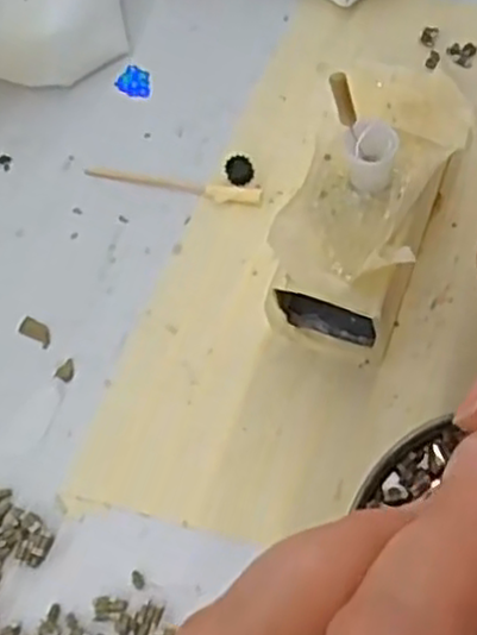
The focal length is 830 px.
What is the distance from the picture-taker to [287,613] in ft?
0.41

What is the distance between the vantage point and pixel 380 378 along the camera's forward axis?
0.23 m

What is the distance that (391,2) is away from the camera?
0.28 meters

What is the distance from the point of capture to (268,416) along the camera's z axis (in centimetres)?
23.8

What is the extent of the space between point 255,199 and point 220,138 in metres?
0.03

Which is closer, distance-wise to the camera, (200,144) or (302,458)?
(302,458)

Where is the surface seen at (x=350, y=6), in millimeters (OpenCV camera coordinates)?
(39, -111, 284)

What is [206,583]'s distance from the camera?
0.23m

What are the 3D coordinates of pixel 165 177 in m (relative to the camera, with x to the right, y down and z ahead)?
(-0.023, -0.046, 0.272)

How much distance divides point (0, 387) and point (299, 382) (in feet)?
0.28

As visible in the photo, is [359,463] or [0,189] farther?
[0,189]

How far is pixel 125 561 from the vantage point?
0.23 meters

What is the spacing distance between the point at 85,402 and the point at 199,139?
0.09 m

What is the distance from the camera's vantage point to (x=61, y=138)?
28.5cm

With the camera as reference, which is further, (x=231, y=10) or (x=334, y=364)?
(x=231, y=10)

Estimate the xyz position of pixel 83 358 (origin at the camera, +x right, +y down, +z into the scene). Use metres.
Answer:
(-0.044, 0.011, 0.253)

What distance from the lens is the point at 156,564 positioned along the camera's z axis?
0.23m

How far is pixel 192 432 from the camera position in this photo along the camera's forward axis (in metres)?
0.24

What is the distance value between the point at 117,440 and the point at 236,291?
5.3cm

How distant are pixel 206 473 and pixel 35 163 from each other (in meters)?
0.12
